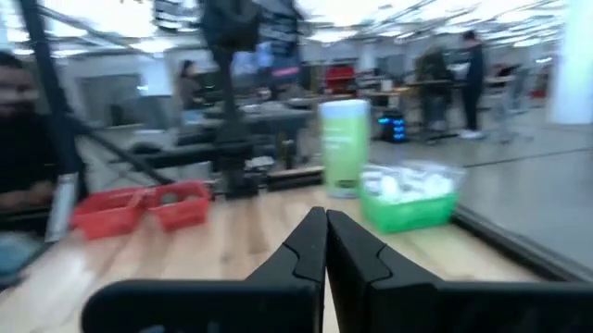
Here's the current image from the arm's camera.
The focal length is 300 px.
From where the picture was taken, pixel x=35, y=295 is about 42 cm away.
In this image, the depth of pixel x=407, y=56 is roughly 437 cm.
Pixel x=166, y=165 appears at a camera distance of 108 cm.
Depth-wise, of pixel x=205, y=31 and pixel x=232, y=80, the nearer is pixel x=205, y=31.
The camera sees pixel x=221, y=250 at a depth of 51 cm.
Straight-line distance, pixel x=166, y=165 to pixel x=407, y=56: 422 cm.
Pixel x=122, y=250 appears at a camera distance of 53 cm.
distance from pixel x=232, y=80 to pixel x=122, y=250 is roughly 43 cm
